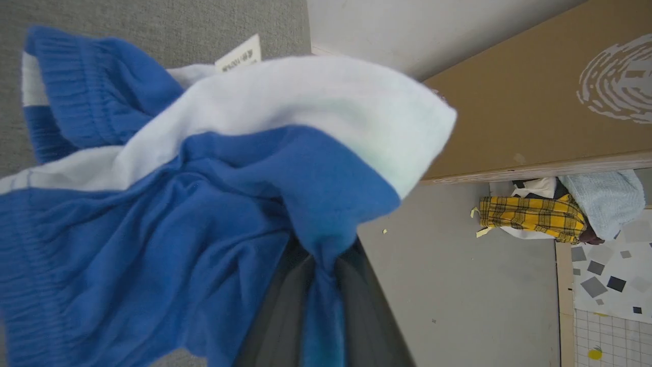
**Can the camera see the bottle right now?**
no

**Judging from the image, how far is the brown cardboard panel near (x=535, y=102) from the spot at pixel (x=602, y=132), in cm?**
11.0

**Estimate the camera's range to the spot at pixel (x=511, y=52). I need it in cm.**
45.0

